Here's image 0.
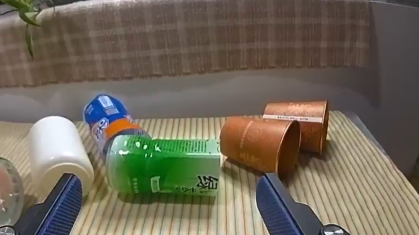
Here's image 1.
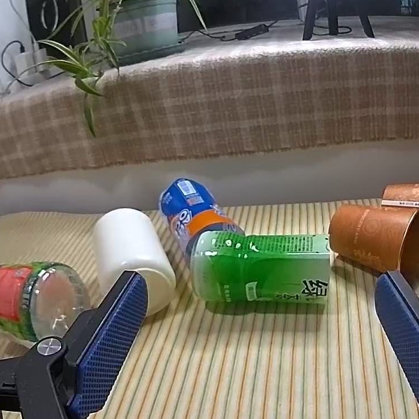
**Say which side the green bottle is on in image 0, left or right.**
Left

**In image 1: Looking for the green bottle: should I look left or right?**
Right

